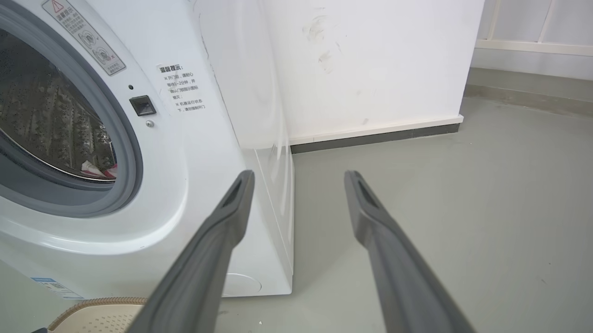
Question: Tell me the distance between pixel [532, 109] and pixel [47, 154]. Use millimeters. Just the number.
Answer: 1724

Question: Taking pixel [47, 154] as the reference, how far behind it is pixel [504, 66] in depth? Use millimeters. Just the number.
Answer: 730

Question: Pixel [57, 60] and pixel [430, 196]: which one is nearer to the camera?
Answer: pixel [57, 60]

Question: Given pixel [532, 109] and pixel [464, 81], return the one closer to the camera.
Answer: pixel [464, 81]

